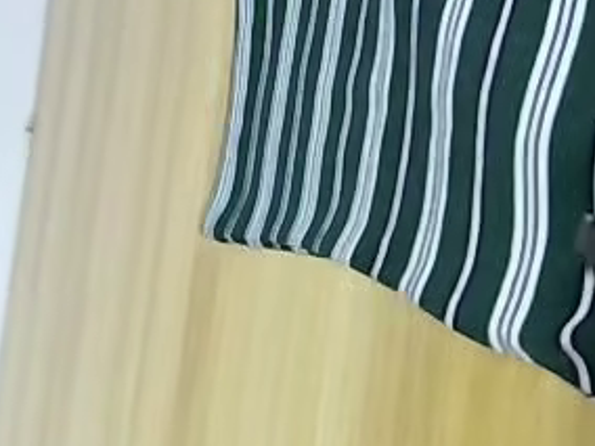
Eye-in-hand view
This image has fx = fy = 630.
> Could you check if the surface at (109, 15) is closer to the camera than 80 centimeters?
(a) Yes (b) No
a
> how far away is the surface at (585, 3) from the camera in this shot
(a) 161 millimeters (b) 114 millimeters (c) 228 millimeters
a
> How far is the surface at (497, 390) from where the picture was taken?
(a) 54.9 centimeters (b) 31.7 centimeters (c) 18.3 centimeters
c
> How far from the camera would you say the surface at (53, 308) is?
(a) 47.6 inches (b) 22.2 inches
b
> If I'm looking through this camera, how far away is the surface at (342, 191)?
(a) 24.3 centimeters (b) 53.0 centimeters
a
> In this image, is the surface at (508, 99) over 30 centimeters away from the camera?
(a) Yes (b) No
b
